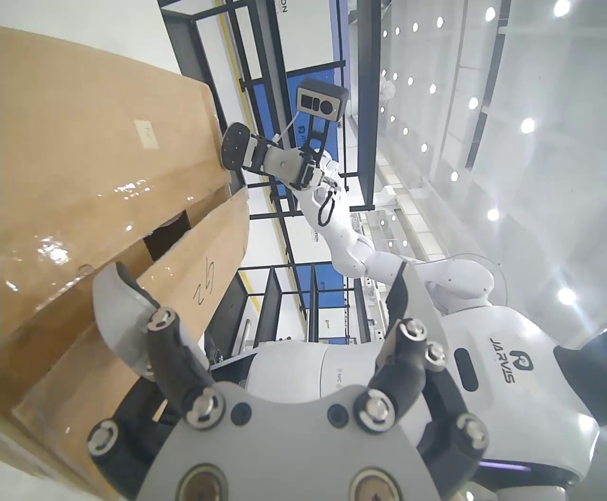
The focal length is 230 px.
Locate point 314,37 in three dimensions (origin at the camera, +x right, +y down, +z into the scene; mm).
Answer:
(235, -2071, 2058)

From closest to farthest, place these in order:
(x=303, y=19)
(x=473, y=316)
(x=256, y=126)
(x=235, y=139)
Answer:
(x=235, y=139), (x=473, y=316), (x=303, y=19), (x=256, y=126)

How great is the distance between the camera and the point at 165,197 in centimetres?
17.8

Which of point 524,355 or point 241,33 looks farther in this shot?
point 241,33

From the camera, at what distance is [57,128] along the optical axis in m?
0.099

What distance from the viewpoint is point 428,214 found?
5.355 metres

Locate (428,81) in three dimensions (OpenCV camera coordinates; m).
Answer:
(3.180, -3.977, 4.936)

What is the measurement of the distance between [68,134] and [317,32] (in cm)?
282.5

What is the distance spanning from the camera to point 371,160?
87.0 centimetres

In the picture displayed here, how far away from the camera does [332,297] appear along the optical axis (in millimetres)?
3904

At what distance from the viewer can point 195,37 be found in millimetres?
877

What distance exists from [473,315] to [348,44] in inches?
106.65

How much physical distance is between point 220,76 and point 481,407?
8.642 feet

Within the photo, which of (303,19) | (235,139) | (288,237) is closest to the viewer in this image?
(235,139)

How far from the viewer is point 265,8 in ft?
2.395

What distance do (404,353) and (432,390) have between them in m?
0.019

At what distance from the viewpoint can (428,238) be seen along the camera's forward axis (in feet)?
16.382

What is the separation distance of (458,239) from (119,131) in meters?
5.990

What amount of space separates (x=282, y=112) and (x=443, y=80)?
584.2 centimetres

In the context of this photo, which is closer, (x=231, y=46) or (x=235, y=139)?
(x=235, y=139)

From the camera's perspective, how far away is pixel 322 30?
2011 mm

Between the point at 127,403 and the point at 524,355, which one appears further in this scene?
the point at 524,355

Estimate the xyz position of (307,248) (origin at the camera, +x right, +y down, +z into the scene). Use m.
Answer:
(0.258, -0.094, 3.469)
